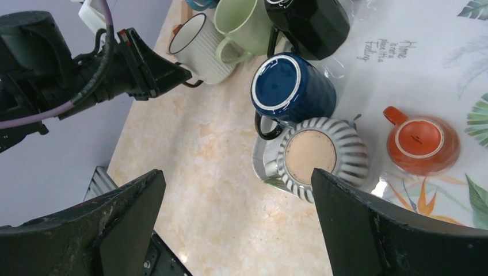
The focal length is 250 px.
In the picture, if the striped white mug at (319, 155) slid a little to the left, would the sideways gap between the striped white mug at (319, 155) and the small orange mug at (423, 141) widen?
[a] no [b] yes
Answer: b
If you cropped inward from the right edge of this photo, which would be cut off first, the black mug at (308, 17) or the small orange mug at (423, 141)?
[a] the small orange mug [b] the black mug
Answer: a
